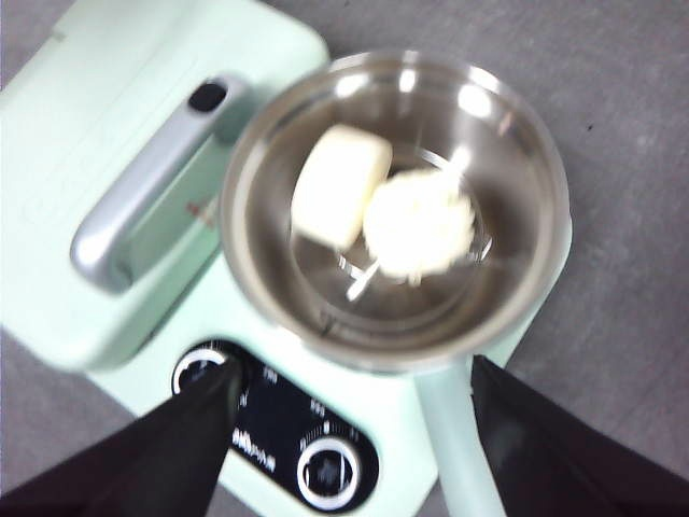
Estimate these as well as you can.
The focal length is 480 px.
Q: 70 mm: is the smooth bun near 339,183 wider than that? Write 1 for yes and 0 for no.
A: 0
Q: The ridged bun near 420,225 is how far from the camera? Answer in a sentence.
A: The ridged bun near 420,225 has a depth from the camera of 226 mm.
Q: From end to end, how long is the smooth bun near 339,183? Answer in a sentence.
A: The real-world length of the smooth bun near 339,183 comes to approximately 61 mm.
